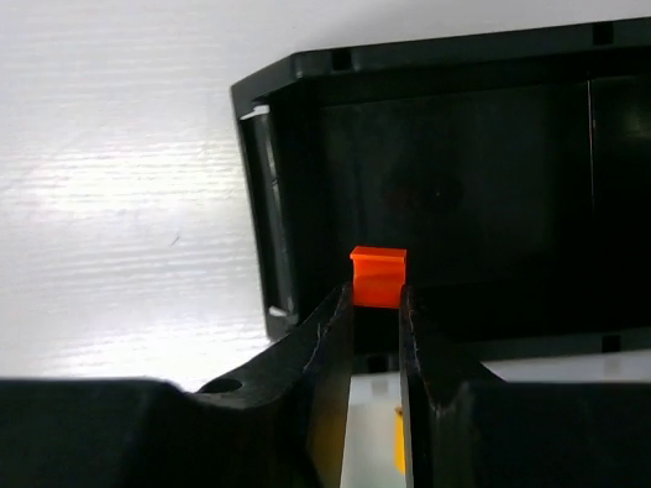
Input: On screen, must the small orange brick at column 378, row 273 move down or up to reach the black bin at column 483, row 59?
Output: Up
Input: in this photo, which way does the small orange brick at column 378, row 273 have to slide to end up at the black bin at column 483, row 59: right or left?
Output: Right
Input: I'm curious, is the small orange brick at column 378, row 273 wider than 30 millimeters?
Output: No
